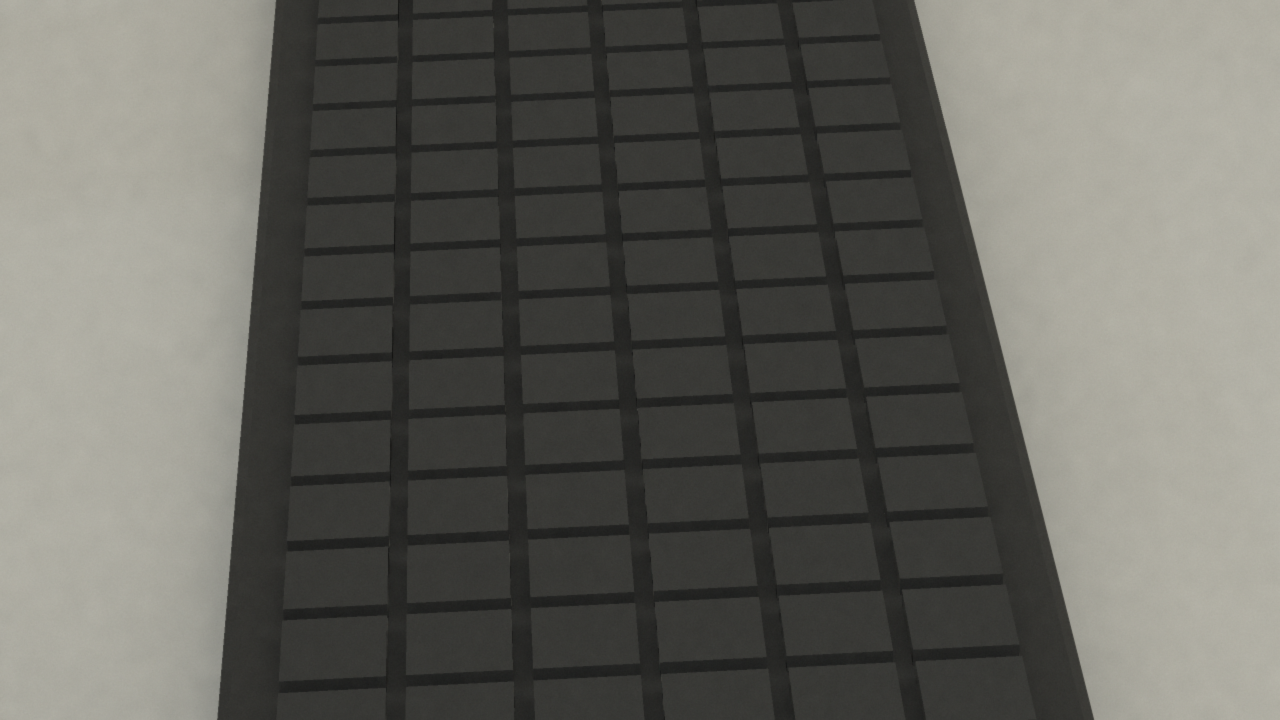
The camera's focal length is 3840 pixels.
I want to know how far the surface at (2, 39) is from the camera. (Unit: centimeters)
80.3
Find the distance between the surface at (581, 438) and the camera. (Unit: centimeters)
62.9
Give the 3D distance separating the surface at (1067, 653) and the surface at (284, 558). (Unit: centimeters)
12.5
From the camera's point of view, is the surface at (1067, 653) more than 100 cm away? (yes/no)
no
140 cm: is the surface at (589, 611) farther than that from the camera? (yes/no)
no
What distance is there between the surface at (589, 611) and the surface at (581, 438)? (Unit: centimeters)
5.0
